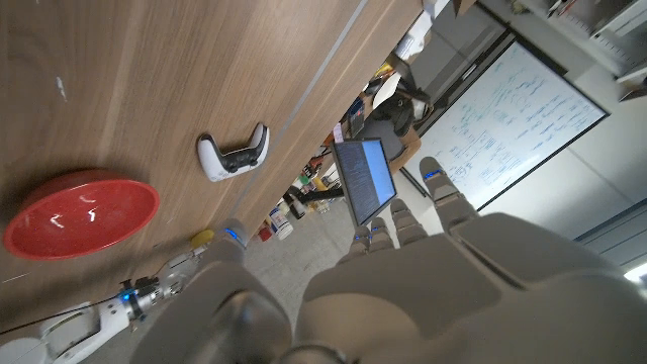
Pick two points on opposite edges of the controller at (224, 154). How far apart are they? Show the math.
True span ≈ 14.8 cm
Opposite edges: (199, 159), (268, 146)
Apparent span = √((268 - 199)² + (159 - 146)²) = 70 px
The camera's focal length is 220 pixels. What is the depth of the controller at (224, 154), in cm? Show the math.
Depth = focal length × true span / apparent span = 220 × 14.8 / 70 = 46.5 cm
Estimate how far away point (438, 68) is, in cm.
200.7
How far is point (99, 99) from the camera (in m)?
0.275
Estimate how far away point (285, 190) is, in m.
0.942
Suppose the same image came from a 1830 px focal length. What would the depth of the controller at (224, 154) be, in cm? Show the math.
Depth = focal length × true span / apparent span = 1830 × 14.8 / 70 = 386.9 cm
